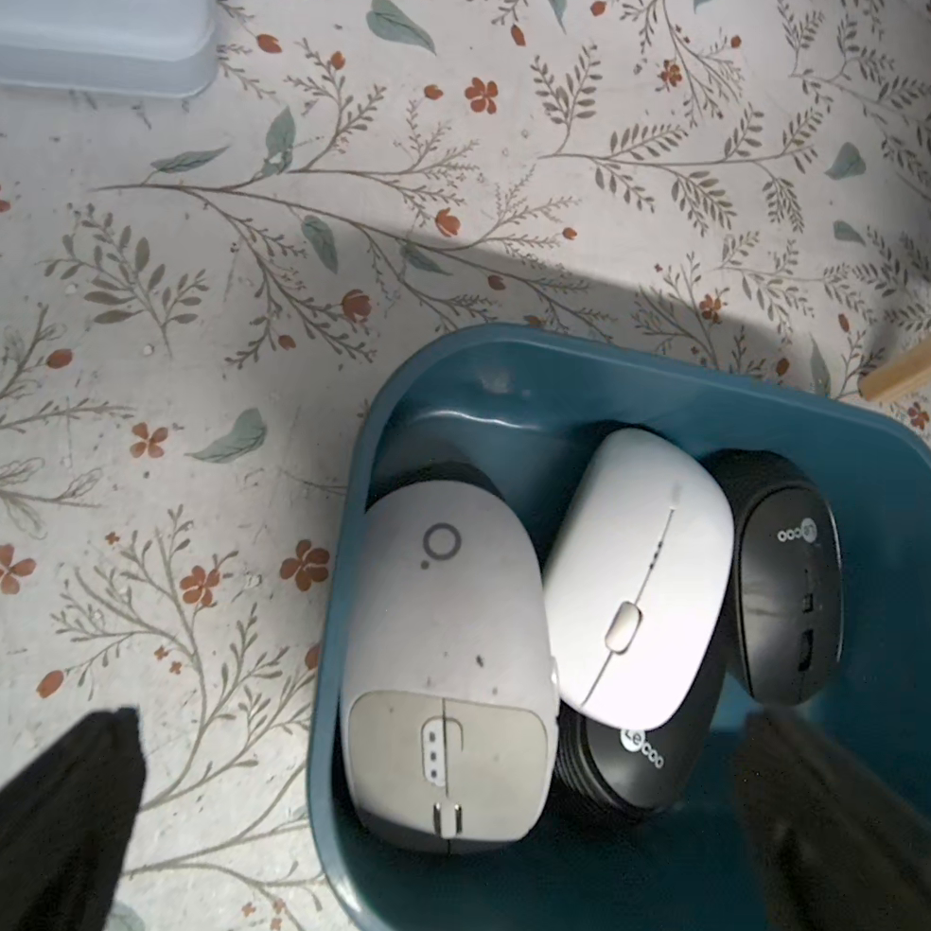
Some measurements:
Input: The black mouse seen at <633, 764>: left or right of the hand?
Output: Relative to the gripper, the black mouse seen at <633, 764> is on the right.
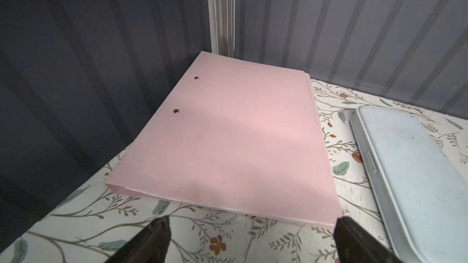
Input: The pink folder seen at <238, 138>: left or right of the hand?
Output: Relative to the gripper, the pink folder seen at <238, 138> is on the left.
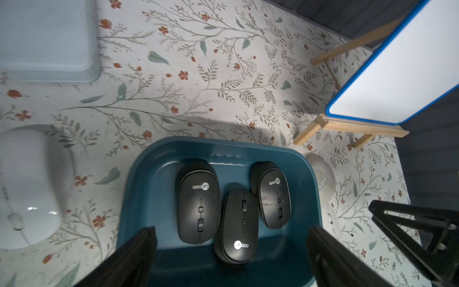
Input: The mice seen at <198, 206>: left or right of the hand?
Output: Relative to the gripper, the mice seen at <198, 206> is on the left.
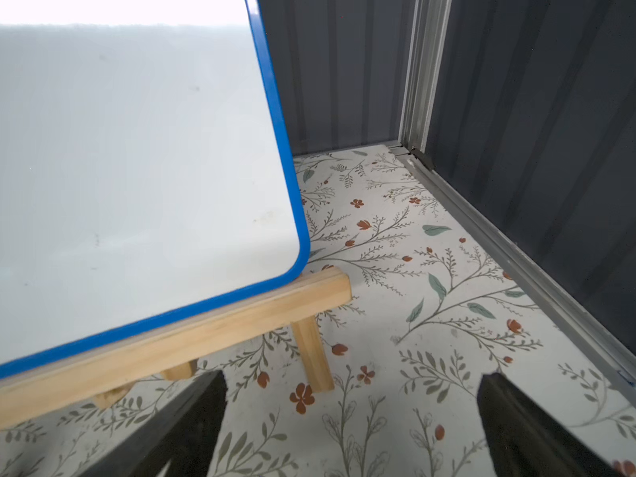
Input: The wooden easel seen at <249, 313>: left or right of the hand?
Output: Relative to the gripper, the wooden easel seen at <249, 313> is on the left.
